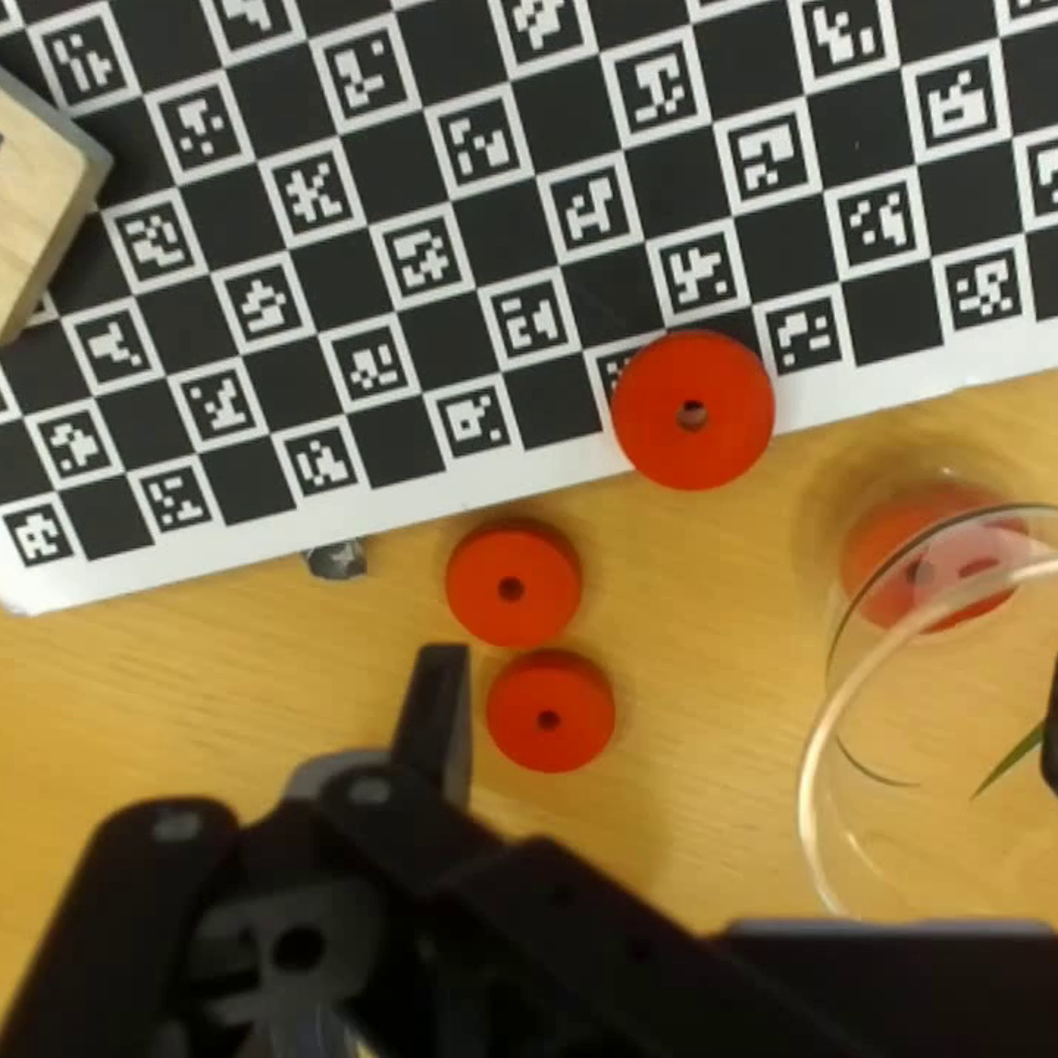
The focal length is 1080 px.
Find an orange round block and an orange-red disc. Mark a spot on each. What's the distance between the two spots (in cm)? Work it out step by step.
Orange round block: pixel (513, 575), depth: about 28.7 cm
Orange-red disc: pixel (695, 406), depth: about 25.2 cm
Difference in the image plane: about 6.0 cm
Depth difference = 28.7 - 25.2 = 3.5 cm
Total distance = sqrt(difference in the image plane^2 + depth difference^2) = sqrt(6.0^2 + 3.5^2) = 6.9 cm
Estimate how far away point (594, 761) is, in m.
0.324
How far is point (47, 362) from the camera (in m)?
0.264
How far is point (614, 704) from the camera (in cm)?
31.4
